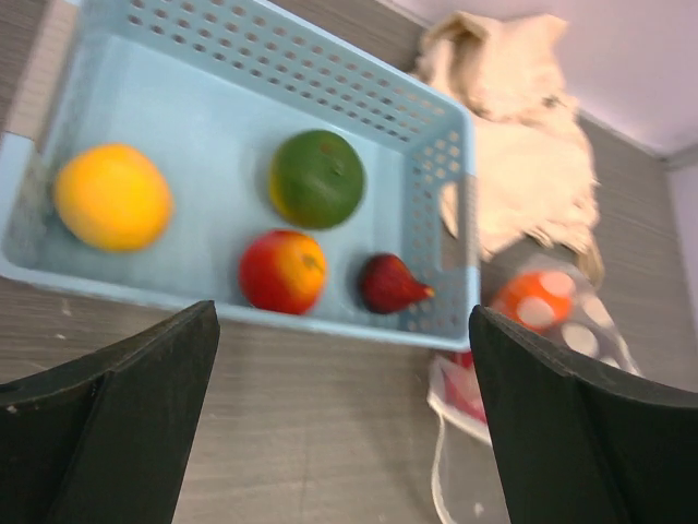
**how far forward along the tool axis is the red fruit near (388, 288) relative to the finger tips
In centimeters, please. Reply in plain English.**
The along-axis distance from the fingertips to the red fruit near (388, 288) works out to 11.5 centimeters.

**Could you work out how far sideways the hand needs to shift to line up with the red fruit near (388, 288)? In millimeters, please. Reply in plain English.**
The side offset from the fingertips to the red fruit near (388, 288) works out to 32 millimeters right.

